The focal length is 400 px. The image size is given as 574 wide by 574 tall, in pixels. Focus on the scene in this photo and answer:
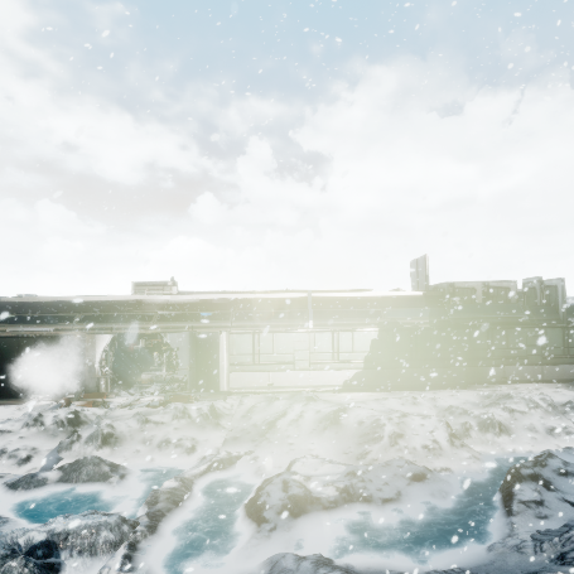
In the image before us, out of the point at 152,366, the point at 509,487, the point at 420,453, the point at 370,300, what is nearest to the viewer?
the point at 509,487

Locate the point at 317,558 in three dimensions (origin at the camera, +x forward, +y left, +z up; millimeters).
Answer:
(7172, -575, -4995)

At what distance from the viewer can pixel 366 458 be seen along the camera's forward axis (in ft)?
39.1

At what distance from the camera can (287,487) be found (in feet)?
32.1

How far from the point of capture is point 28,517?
1019cm

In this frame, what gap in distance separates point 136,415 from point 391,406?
374 inches

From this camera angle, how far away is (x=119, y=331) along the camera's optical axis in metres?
19.0

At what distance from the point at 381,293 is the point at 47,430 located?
15654 millimetres

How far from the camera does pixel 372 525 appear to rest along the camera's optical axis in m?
8.75

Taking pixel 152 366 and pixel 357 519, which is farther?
pixel 152 366

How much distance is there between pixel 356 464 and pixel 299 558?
5.00 metres

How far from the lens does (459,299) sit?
1872 centimetres

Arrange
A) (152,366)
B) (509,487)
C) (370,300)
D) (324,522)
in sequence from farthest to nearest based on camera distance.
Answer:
(152,366) → (370,300) → (509,487) → (324,522)

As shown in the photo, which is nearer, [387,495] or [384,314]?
[387,495]

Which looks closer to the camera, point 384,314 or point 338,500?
point 338,500

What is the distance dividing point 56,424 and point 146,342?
12.7 metres

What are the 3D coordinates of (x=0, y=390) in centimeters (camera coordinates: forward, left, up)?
(1874, 1245, -464)

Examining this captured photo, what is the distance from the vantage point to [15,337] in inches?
743

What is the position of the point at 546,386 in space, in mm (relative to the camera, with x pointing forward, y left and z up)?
(17794, -12254, -4753)

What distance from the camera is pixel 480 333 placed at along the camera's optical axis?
1789 centimetres

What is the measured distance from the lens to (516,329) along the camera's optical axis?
17823mm

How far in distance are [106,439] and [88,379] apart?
18.3 feet

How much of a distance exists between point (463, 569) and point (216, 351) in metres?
13.6
